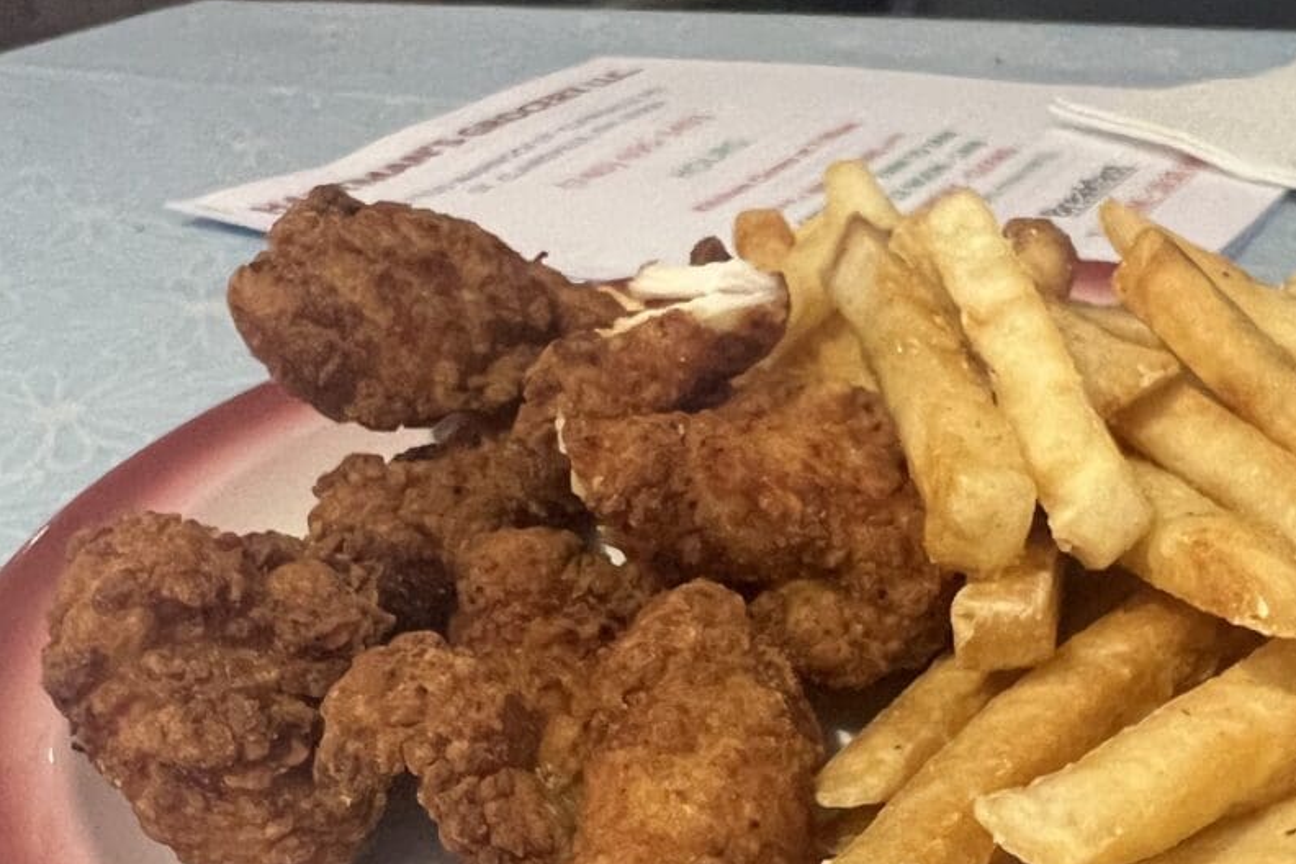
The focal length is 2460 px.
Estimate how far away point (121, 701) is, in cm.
35.4
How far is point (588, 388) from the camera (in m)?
0.391
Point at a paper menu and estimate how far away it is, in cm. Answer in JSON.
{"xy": [748, 149], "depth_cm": 68.8}
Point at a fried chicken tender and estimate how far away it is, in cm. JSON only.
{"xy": [681, 830], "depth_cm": 33.1}
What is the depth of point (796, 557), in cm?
38.2
